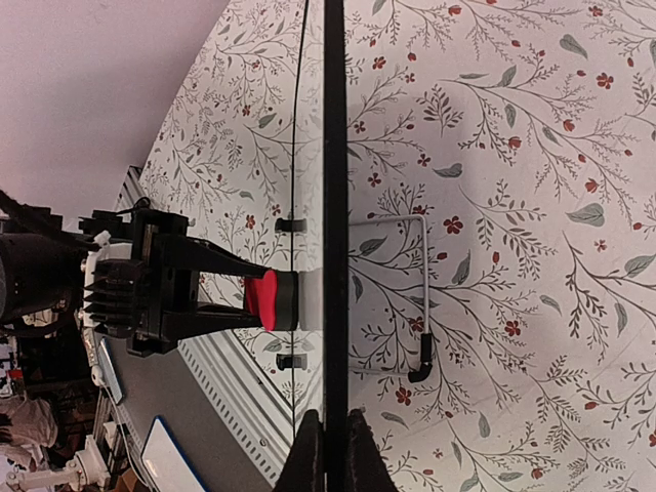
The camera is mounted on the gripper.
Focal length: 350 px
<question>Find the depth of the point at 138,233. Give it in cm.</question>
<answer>20.8 centimetres</answer>
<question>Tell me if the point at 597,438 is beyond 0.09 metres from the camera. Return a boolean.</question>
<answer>True</answer>
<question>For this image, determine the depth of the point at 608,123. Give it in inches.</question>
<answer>8.6 inches</answer>
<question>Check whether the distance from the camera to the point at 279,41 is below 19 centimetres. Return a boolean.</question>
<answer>False</answer>
